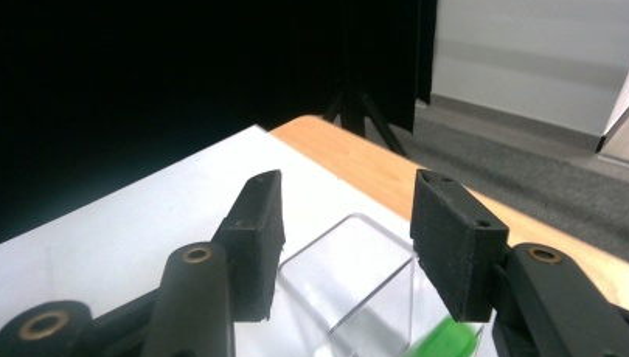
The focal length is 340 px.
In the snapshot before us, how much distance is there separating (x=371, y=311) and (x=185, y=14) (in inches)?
32.92

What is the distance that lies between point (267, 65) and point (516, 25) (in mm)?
1027

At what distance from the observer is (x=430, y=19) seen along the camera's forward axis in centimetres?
154.4

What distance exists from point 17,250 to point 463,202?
468 millimetres

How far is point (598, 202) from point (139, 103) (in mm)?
1450

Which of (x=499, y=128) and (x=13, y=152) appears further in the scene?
(x=499, y=128)

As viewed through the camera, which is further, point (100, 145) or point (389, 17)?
point (389, 17)

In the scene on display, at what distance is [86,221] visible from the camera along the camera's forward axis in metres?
0.395

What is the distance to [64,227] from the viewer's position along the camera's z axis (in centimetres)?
39.0

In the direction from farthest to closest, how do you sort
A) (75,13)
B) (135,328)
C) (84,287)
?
1. (75,13)
2. (84,287)
3. (135,328)

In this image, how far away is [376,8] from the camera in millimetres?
1245

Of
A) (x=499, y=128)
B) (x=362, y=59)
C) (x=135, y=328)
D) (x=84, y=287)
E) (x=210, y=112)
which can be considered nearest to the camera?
(x=135, y=328)

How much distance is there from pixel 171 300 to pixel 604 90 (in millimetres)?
1627

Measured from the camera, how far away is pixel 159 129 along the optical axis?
84.4 cm

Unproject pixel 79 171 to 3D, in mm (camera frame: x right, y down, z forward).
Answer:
(-522, -16, 752)

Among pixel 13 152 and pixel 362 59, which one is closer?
pixel 13 152

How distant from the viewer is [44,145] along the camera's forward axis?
2.264 ft

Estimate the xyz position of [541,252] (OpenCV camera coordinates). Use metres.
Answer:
(0.046, 0.015, 0.068)

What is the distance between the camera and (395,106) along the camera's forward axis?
1.449 meters

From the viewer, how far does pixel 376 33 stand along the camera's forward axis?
1305 millimetres

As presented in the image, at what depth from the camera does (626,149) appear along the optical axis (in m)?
1.306

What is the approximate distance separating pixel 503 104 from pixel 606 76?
15.07 inches

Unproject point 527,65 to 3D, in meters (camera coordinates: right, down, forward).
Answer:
(0.876, -0.464, 1.371)
